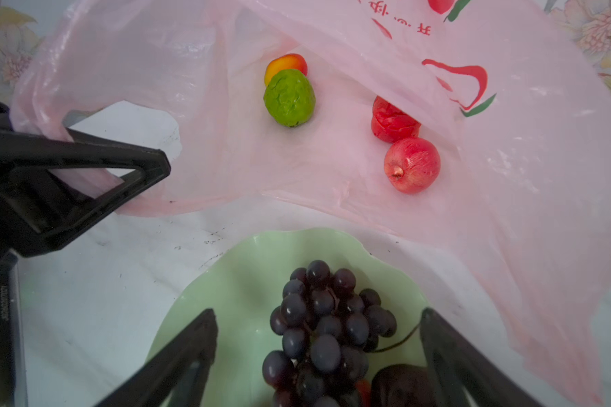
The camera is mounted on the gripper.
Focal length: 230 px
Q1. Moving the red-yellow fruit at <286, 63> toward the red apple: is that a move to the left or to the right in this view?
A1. right

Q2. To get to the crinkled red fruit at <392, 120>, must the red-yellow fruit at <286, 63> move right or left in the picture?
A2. right

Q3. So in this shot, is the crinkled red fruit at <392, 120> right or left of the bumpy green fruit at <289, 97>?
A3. right

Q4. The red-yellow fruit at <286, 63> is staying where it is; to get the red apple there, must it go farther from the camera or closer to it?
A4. farther

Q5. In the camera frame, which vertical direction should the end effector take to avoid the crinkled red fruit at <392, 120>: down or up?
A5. down

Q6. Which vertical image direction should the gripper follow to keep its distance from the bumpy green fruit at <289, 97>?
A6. down

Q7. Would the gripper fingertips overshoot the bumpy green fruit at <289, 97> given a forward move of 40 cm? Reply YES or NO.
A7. YES

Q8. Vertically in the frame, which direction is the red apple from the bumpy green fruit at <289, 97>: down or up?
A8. down

